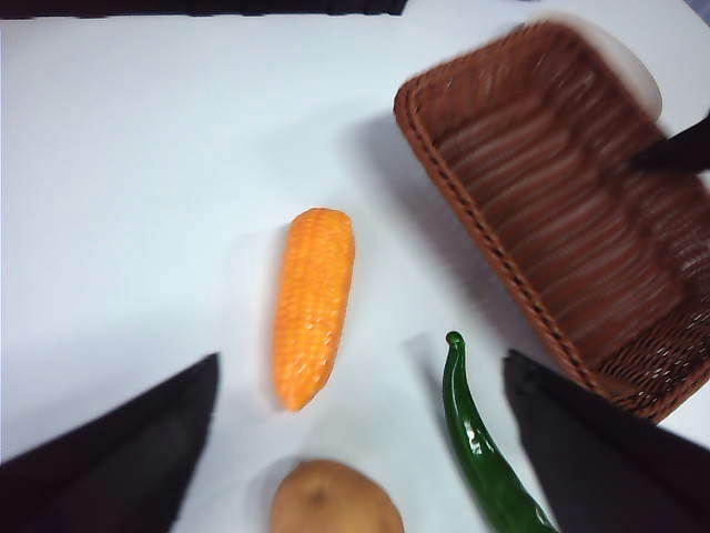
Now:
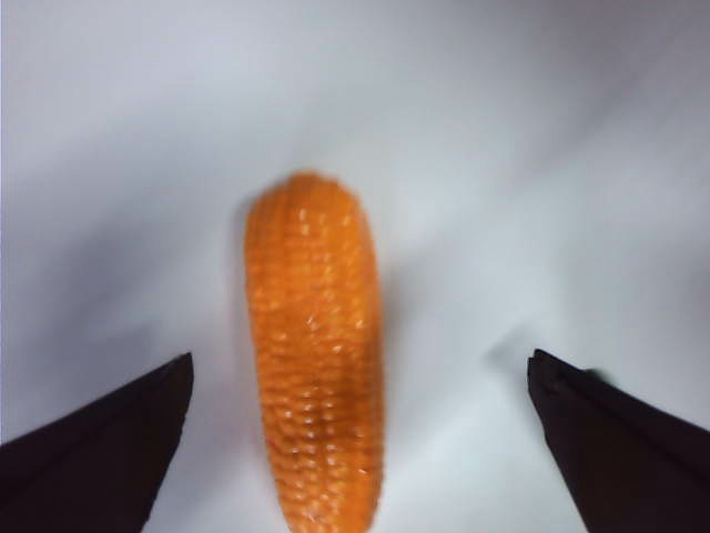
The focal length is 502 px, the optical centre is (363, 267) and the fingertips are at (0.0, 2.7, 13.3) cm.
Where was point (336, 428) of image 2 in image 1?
[320, 319]
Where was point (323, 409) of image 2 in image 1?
[315, 307]
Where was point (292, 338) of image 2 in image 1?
[306, 271]
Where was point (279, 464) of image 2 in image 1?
[281, 335]
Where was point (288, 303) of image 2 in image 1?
[309, 255]
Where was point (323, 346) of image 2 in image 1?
[322, 278]
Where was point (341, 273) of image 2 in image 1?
[339, 249]
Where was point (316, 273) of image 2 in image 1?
[327, 244]
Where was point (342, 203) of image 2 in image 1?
[344, 220]
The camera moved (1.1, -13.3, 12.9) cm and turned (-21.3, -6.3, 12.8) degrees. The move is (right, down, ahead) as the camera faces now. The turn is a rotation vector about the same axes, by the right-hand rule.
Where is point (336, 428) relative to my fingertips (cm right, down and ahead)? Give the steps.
Same point in image 1: (320, 319)
Lens distortion: small
Corrected for the turn = (320, 319) rotated by (21.3, 6.3, -12.8) degrees = (367, 133)
Disparity in y = 133 − 428 = -295 px
Pixels from centre = 133 − 267 = -134 px
Depth = (focal length × move down − pixels from centre × move ahead) ÷ disparity = (502 × (-13.3) − (-134) × 12.9) ÷ (-295) = (-6676.6 − (-1728.6)) ÷ (-295) = -4948 ÷ (-295) = 16.8 cm
Right of the camera = (x − centre x) × depth ÷ focal length = (336 − 363) × 16.8 ÷ 502 = -0.9 cm
Down from the camera = (y − centre y) × depth ÷ focal length = (428 − 267) × 16.8 ÷ 502 = 5.4 cm
Offset = (right, down, depth) − fingertips = (-0.9, 5.4, 16.8) − (0.0, 2.7, 13.3) = (-0.9, 2.7, 3.5) cm
Between the fingers? no
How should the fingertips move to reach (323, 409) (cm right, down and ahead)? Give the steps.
Same point in image 1: (315, 307)
Lens distortion: small
Corrected for the turn = (315, 307) rotated by (21.3, 6.3, -12.8) degrees = (359, 122)
Disparity in y = 122 − 409 = -287 px
Pixels from centre = 122 − 267 = -145 px
Depth = (focal length × move down − pixels from centre × move ahead) ÷ disparity = (502 × (-13.3) − (-145) × 12.9) ÷ (-287) = (-6676.6 − (-1870.5)) ÷ (-287) = -4806.1 ÷ (-287) = 16.7 cm
Right of the camera = (x − centre x) × depth ÷ focal length = (323 − 363) × 16.7 ÷ 502 = -1.3 cm
Down from the camera = (y − centre y) × depth ÷ focal length = (409 − 267) × 16.7 ÷ 502 = 4.7 cm
Offset = (right, down, depth) − fingertips = (-1.3, 4.7, 16.7) − (0.0, 2.7, 13.3) = (-1.3, 2.0, 3.4) cm
Between the fingers? no
